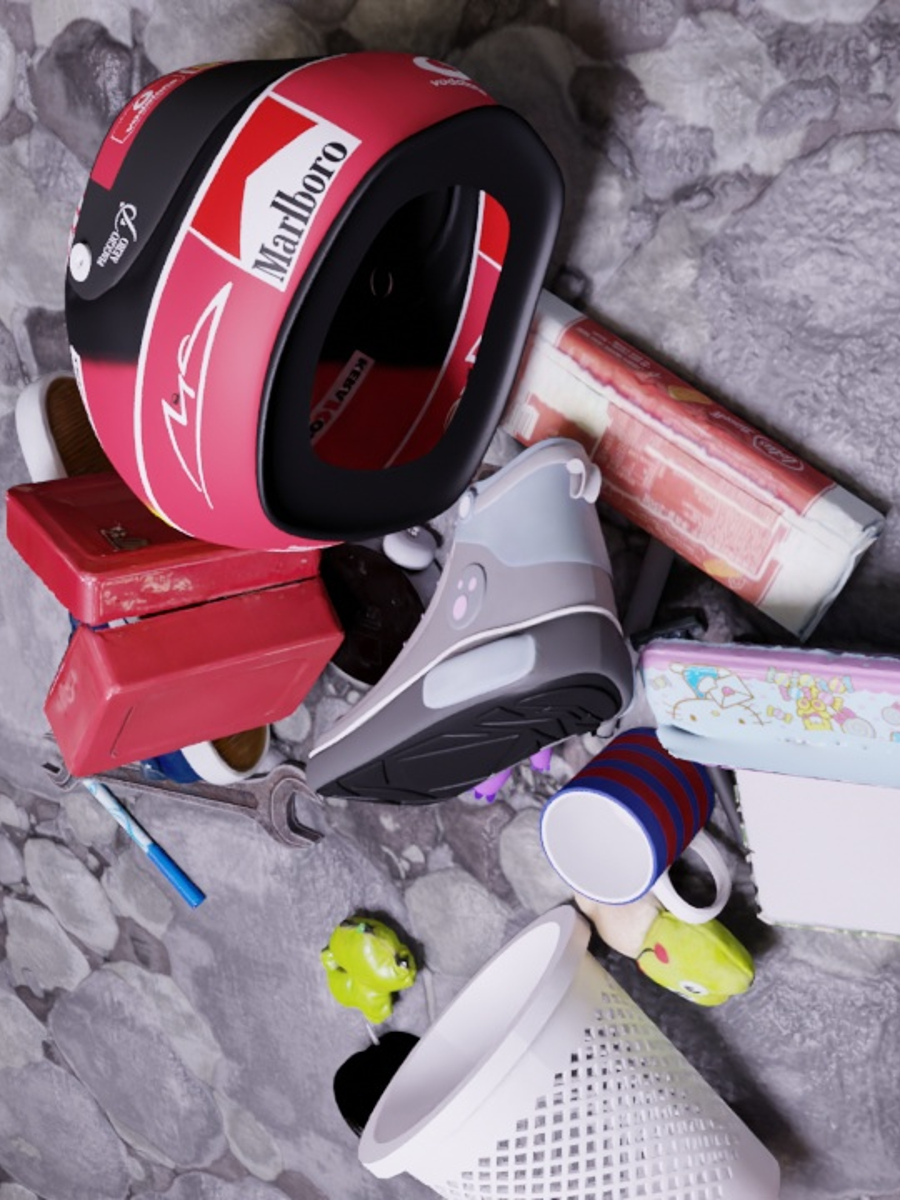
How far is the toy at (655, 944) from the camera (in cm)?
90.9
